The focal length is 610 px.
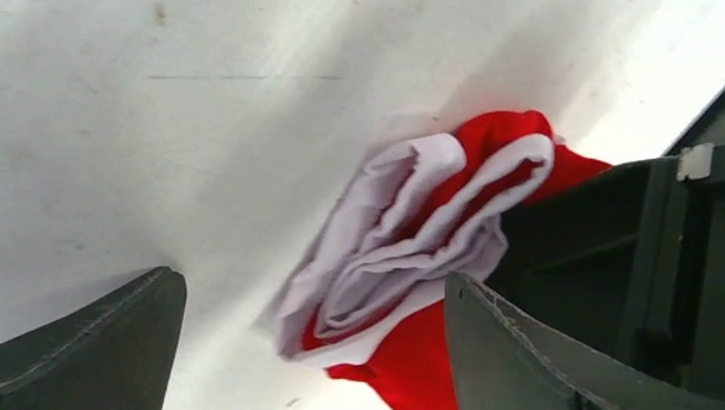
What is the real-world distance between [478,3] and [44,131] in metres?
0.11

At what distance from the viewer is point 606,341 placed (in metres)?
0.16

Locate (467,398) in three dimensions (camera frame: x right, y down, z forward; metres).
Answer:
(0.020, 0.037, 0.116)

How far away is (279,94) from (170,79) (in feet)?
0.09

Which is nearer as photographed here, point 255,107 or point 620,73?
point 255,107

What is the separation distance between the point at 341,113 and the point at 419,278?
0.07m

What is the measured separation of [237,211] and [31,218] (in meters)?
0.05

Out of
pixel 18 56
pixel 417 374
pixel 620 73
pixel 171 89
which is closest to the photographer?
pixel 18 56

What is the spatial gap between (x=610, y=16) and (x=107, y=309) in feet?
0.59

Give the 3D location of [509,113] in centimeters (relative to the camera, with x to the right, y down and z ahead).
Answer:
(4.6, -2.9, 19.6)

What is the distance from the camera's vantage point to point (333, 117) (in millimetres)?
151

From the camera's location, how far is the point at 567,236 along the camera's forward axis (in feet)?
0.60

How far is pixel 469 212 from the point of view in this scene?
191mm

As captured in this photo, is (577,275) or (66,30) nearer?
(66,30)

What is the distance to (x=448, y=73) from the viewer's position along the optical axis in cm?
16.9

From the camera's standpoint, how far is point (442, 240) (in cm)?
19.0

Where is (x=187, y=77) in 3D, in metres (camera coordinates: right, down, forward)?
(-0.035, -0.025, 0.119)

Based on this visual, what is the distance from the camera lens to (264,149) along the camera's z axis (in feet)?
0.47

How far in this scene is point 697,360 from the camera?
0.407 feet

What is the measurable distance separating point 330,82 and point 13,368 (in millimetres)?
91

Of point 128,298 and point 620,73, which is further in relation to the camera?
point 620,73

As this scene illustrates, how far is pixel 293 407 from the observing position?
231 millimetres

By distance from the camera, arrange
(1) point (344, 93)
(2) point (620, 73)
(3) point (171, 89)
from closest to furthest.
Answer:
1. (3) point (171, 89)
2. (1) point (344, 93)
3. (2) point (620, 73)
